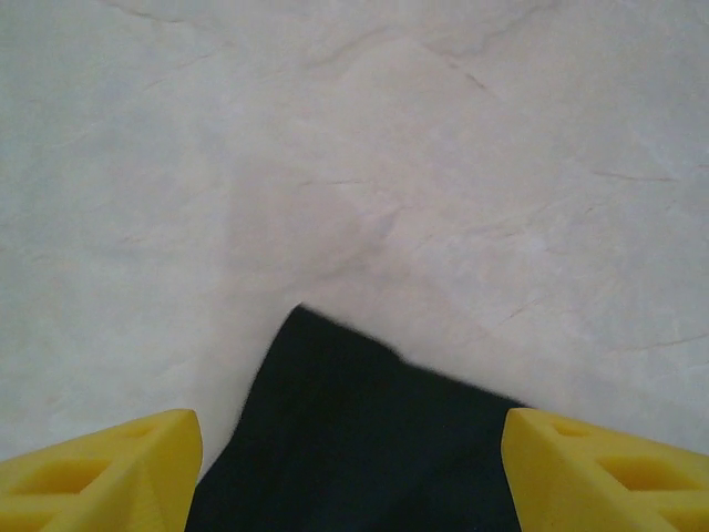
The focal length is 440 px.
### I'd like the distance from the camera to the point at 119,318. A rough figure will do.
About 6 inches.

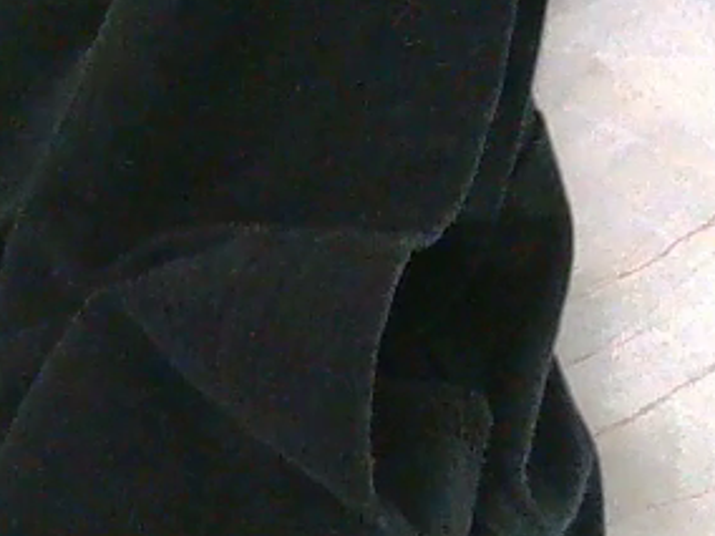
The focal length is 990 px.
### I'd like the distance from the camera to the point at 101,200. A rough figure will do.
About 7 inches.

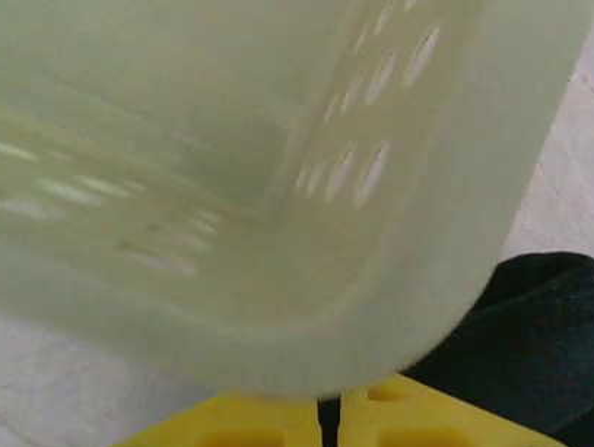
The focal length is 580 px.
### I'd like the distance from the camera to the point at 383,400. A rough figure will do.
About 3 inches.

